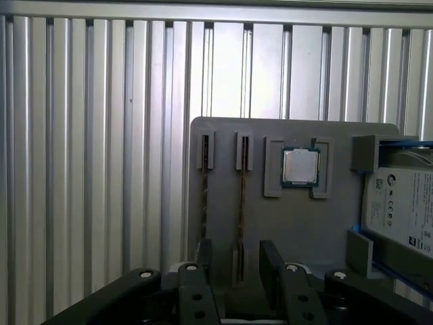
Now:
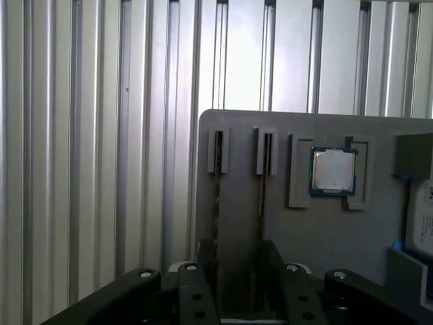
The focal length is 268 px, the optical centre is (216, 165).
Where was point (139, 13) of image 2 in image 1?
[140, 38]
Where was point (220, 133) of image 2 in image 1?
[207, 136]
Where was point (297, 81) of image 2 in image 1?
[271, 93]
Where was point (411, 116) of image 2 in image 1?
[366, 120]
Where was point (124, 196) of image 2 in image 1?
[129, 189]
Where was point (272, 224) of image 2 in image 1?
[251, 211]
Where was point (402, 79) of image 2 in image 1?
[358, 90]
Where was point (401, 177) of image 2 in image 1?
[357, 171]
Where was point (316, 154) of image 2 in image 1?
[285, 152]
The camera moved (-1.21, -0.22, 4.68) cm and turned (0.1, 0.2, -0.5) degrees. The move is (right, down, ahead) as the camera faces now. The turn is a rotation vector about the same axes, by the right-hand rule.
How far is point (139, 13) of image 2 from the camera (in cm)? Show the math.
In image 1: (140, 38)
Lens distortion: small
Corrected for the turn = (140, 38) rotated by (-0.1, -0.2, 0.5) degrees = (140, 38)
Parallax in y = 38 - 13 = 25 px
Pixels from centre = 38 - 165 = -127 px
Depth = (focal length * move down - pixels from centre * move ahead) / parallax = (268 * (-0.22) - (-127) * 4.68) / 25 = (-58.96 - (-594.36)) / 25 = 535.4 / 25 = 21.4 cm
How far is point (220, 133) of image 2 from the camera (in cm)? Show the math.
In image 1: (207, 136)
Lens distortion: small
Corrected for the turn = (207, 136) rotated by (-0.1, -0.2, 0.5) degrees = (206, 136)
Parallax in x = 206 - 220 = -14 px
Pixels from centre = 206 - 216 = -10 px
Depth = (focal length * move right - pixels from centre * move ahead) / parallax = (268 * (-1.21) - (-10) * 4.68) / (-14) = (-324.28 - (-46.8)) / (-14) = -277.48 / (-14) = 19.8 cm
